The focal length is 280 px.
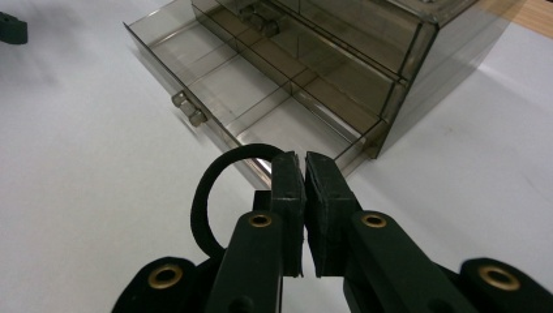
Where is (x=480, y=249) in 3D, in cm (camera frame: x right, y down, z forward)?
(11.9, 5.4, 16.4)

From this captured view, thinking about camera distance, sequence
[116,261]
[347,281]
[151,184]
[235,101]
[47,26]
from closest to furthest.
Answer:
1. [347,281]
2. [116,261]
3. [151,184]
4. [235,101]
5. [47,26]

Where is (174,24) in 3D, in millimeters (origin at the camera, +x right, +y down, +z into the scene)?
(-102, -132, 282)

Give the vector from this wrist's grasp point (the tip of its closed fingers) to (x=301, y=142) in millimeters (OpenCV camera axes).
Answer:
(10, -16, 96)

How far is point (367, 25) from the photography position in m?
0.14

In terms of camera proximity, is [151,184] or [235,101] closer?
[151,184]

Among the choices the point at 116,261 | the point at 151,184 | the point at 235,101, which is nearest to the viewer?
the point at 116,261

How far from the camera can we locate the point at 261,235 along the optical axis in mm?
64

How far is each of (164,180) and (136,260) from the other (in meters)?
0.05

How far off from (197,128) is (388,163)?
143mm

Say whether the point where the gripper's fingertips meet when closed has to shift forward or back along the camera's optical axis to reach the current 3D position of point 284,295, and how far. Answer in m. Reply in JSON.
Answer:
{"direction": "forward", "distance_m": 0.044}

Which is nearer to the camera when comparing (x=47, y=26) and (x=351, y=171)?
(x=351, y=171)

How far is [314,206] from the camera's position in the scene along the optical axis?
3.22 inches

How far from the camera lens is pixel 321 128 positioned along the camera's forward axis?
8.43 inches

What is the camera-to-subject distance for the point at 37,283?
16.7 centimetres

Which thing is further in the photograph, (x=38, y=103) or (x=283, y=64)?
(x=38, y=103)

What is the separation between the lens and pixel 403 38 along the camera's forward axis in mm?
124

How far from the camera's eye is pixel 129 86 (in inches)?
9.85

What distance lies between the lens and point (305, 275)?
0.16 meters

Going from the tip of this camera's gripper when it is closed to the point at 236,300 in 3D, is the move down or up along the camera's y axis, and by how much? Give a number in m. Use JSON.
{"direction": "down", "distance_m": 0.018}

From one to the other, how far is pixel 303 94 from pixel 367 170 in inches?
2.90

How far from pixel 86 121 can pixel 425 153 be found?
0.26 m

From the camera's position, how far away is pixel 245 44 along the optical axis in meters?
0.24

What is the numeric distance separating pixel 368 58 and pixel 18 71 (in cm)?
32.1

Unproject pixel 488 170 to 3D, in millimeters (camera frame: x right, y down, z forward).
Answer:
(143, 9, 189)

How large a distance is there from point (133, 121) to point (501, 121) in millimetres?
283

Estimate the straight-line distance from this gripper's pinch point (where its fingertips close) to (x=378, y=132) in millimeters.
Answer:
85
